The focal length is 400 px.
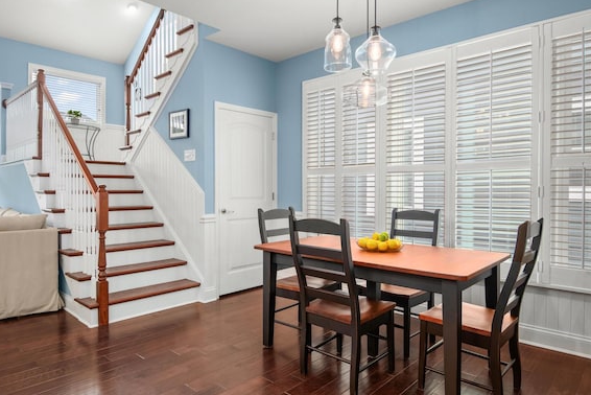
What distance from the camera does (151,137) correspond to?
16.8 ft

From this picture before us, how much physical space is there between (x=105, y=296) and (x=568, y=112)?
160 inches

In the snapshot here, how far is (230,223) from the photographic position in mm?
4686

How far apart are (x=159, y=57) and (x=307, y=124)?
216 cm

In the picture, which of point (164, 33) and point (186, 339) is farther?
point (164, 33)

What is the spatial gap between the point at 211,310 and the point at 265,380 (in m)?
1.62

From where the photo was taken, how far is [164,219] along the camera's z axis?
4857mm

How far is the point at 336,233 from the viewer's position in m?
2.31

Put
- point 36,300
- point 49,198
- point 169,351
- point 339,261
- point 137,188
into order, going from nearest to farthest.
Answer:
point 339,261
point 169,351
point 36,300
point 49,198
point 137,188

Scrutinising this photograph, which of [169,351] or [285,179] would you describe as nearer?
[169,351]

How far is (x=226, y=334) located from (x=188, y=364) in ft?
1.93

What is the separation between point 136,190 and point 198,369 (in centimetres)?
299

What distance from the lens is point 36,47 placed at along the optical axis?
244 inches

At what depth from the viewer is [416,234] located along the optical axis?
11.2 feet

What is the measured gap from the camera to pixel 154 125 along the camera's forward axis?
5089 mm

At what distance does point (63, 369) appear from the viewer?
2.68m

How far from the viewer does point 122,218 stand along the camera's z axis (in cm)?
474

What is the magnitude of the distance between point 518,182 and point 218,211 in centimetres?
296

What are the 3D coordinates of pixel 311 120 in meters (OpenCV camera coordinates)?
(0.19, -0.90, 4.72)

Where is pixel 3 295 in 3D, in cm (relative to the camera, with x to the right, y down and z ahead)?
(-266, 89, 364)

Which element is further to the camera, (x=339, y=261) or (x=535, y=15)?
(x=535, y=15)

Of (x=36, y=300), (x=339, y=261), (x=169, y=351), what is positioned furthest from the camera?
(x=36, y=300)

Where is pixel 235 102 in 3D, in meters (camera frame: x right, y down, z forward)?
(-0.70, -1.10, 4.69)
